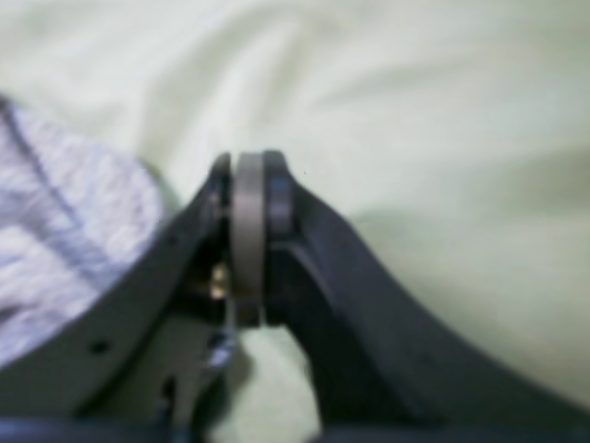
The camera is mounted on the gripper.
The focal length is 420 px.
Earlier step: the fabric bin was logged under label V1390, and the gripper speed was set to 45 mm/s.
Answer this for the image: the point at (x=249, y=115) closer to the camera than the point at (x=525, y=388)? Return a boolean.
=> False
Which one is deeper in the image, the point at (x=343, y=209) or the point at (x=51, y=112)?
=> The point at (x=51, y=112)
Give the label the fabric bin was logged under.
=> V1390
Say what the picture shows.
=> A blurry close view past a dark gripper shows a mottled bluish-grey fabric lying on a pale green, softly wrinkled cloth.
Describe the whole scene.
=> A pale green cloth with soft wrinkles fills most of the background. A mottled bluish-grey piece of fabric lies at the left, and a dark gripper reaches in from the bottom towards the middle. The whole image is out of focus.
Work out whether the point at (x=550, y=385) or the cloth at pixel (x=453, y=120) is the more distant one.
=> The cloth at pixel (x=453, y=120)
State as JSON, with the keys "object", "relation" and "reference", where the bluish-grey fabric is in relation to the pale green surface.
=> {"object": "bluish-grey fabric", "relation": "on", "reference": "pale green surface"}
